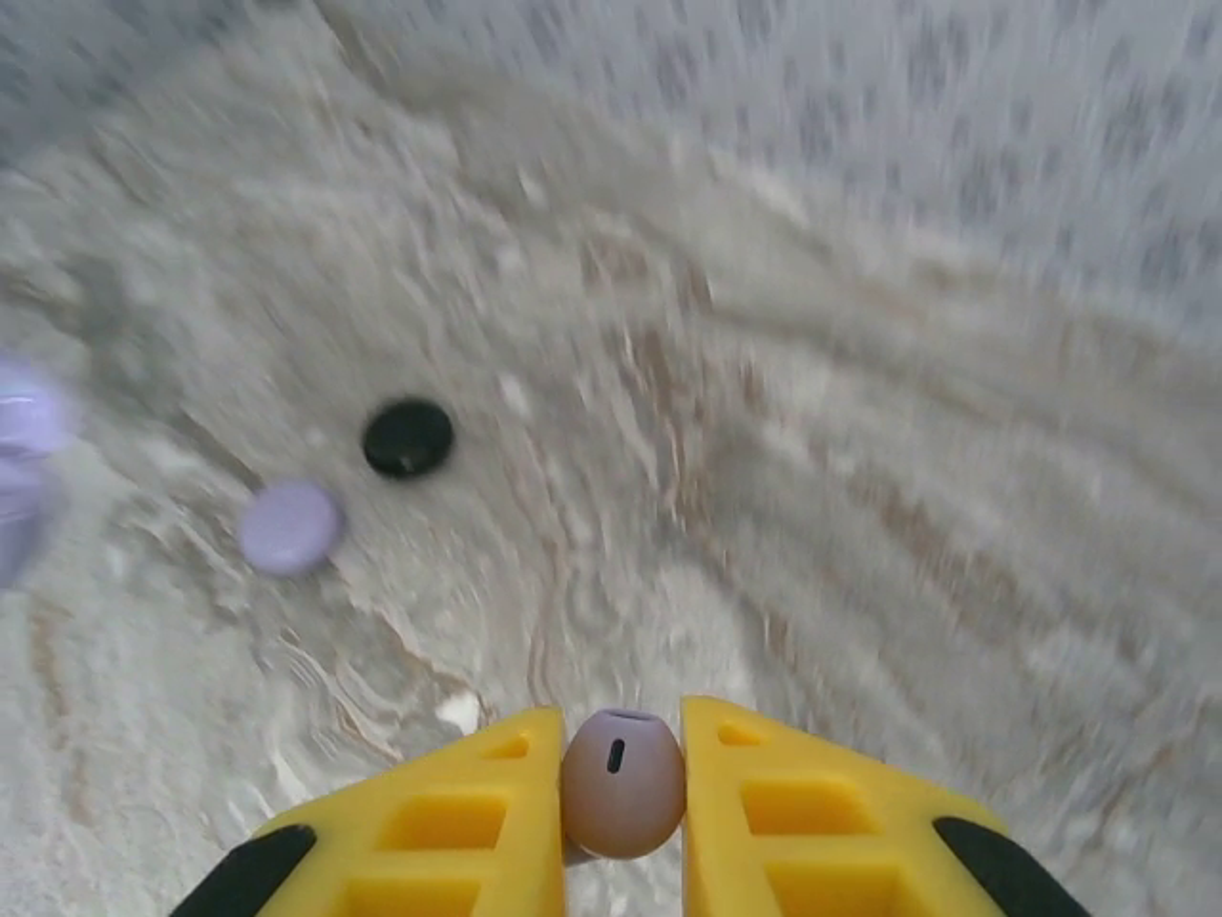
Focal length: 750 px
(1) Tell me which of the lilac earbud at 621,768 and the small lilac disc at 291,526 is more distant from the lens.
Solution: Between the lilac earbud at 621,768 and the small lilac disc at 291,526, the object deeper in the scene is the small lilac disc.
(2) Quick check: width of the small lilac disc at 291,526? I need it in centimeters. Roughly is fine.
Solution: The true width of the small lilac disc at 291,526 is 5cm.
